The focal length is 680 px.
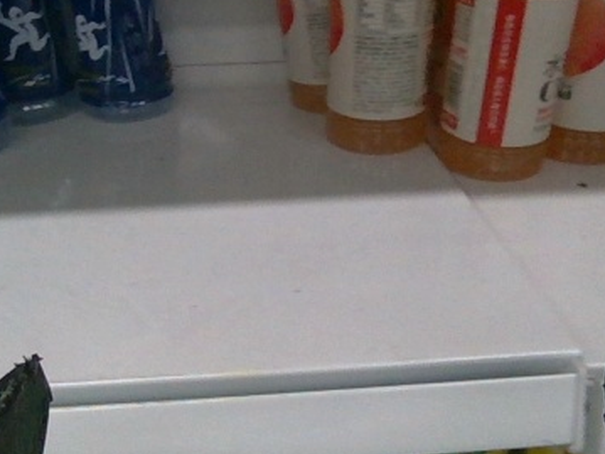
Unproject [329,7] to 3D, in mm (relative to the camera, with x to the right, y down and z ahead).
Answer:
(15, -128, 400)

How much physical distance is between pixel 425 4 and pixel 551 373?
217 mm

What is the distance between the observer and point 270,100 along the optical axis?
0.509 m

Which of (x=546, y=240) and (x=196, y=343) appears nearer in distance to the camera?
(x=196, y=343)

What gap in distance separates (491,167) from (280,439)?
218 mm

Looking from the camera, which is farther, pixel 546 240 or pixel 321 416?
pixel 546 240

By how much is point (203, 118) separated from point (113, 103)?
0.204 feet

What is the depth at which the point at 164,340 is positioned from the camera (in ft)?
0.870

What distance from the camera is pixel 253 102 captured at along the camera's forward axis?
0.505 meters

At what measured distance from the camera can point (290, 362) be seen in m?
0.255

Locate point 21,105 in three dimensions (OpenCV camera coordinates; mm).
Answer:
(-193, -83, 455)

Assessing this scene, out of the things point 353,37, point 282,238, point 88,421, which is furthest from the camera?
point 353,37

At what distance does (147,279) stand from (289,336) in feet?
0.249

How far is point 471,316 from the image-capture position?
0.927 ft

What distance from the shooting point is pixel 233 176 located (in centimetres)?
39.9

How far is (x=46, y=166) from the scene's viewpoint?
407 millimetres

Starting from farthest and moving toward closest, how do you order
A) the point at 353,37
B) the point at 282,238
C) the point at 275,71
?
1. the point at 275,71
2. the point at 353,37
3. the point at 282,238

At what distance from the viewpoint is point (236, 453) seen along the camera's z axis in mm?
254

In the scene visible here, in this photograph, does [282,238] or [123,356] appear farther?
[282,238]

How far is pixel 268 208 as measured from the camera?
365mm

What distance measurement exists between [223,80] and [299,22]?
0.330ft

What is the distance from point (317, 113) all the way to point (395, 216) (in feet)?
0.493

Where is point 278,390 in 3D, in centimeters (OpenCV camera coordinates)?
(-0.9, 6.2, 25.4)
